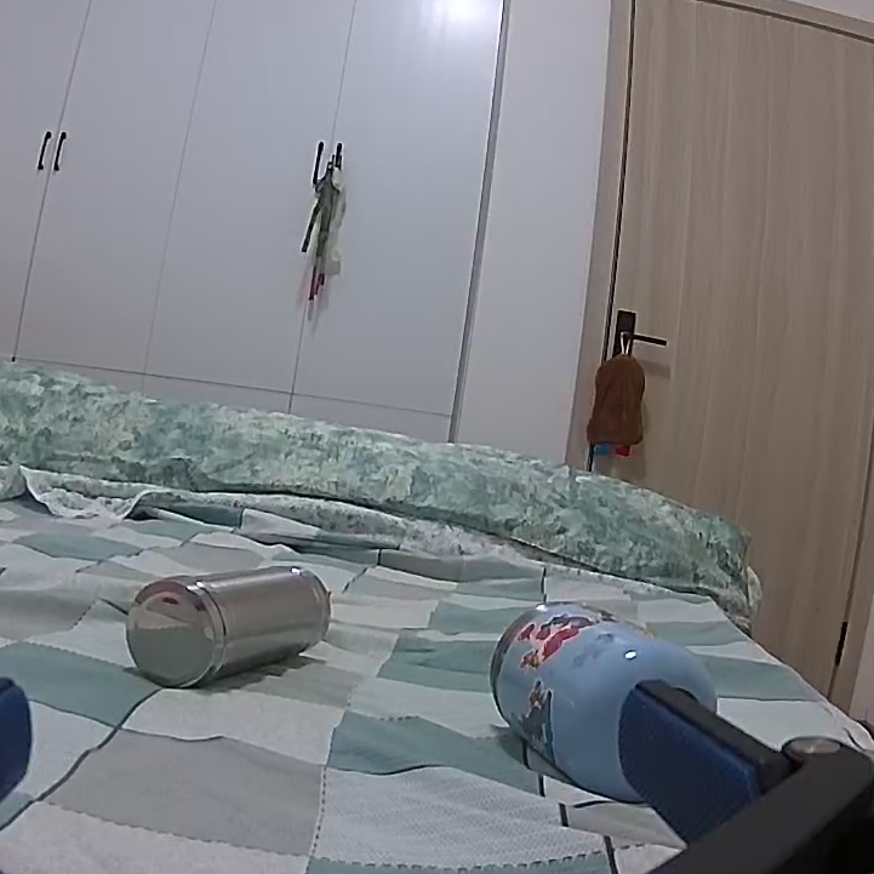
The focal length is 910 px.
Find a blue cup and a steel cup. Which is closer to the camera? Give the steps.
Blue cup: pixel (581, 715), depth ≈ 38.6 cm
Steel cup: pixel (230, 622), depth ≈ 50.7 cm
Depths: 38.6 < 50.7
Answer: blue cup
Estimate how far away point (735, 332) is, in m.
2.203
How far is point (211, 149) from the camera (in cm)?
244.7
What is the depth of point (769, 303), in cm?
218.6
